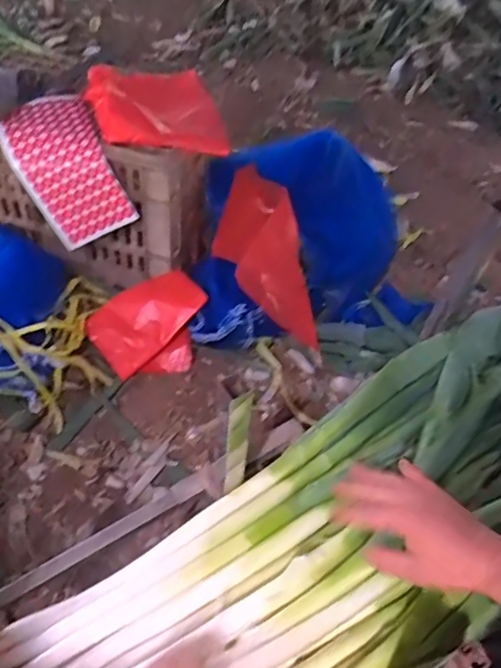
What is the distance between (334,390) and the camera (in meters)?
1.018

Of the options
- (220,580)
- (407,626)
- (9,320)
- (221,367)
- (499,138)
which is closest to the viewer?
(407,626)

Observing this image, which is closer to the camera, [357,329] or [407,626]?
[407,626]

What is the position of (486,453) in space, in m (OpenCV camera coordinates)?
(0.276, 0.141, 0.652)

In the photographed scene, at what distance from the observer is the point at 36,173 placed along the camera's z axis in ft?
3.210

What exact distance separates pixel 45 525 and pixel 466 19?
2001mm

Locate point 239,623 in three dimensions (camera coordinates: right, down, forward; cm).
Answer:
(-1.1, 28.8, 52.8)

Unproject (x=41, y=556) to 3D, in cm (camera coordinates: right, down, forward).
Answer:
(-31.4, 33.4, 78.8)

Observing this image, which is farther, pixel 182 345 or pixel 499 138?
pixel 499 138

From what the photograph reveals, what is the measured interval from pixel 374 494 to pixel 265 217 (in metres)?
0.695

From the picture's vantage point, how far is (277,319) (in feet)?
3.327

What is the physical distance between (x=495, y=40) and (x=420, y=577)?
6.453ft

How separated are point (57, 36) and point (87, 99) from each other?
1.230 metres

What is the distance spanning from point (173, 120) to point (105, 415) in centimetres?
62.1

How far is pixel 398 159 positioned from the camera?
68.77 inches

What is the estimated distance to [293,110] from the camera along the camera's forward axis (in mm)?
1870

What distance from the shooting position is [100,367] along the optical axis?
0.985m

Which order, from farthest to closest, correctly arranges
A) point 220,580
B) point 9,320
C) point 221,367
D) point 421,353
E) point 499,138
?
1. point 499,138
2. point 221,367
3. point 9,320
4. point 421,353
5. point 220,580

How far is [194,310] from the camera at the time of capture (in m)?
1.027

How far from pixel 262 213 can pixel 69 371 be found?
1.566 feet

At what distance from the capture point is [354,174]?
1.206m

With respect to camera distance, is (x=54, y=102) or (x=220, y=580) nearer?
(x=220, y=580)

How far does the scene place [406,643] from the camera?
1.661 ft
